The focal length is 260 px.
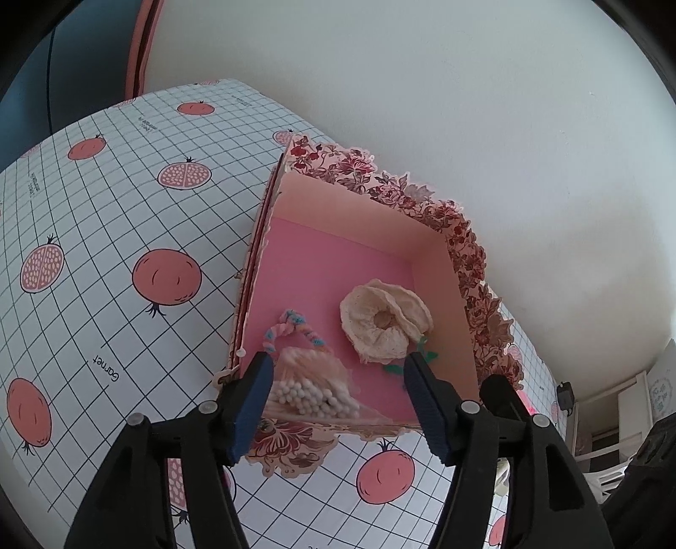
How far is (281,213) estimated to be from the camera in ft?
0.926

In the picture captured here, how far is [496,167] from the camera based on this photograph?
0.370m

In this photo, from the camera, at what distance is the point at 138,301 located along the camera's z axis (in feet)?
0.590

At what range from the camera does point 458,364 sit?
247mm

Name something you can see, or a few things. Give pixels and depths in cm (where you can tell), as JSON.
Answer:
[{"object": "cream crocheted scrunchie", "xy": [385, 321], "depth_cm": 26.6}, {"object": "pastel twisted cord", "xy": [292, 325]}, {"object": "floral box", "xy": [461, 254], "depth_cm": 27.6}]

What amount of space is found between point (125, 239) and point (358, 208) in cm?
25.6

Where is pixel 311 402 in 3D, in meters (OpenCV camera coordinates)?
(-0.015, 0.070, 0.149)

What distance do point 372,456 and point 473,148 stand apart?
497mm

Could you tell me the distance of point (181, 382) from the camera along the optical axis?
0.171 metres

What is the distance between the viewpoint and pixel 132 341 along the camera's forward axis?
164 mm

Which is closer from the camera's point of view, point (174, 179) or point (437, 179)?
point (174, 179)

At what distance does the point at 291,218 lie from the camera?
0.949 ft

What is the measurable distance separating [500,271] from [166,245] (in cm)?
57.9

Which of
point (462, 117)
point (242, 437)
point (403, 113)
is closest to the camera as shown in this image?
point (242, 437)

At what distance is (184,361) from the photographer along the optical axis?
0.592 ft

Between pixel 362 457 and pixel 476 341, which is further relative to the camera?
pixel 476 341

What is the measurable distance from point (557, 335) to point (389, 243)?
1.707 ft

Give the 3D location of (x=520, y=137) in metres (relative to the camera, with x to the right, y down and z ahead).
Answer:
(0.325, -0.268, 0.311)
